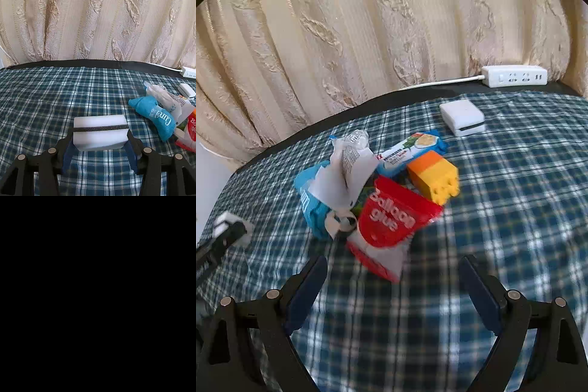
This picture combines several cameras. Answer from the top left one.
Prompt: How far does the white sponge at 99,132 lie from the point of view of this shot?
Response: 9.8 cm.

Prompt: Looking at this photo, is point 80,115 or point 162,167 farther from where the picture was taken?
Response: Point 80,115.

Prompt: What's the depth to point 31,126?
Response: 18.4 cm.

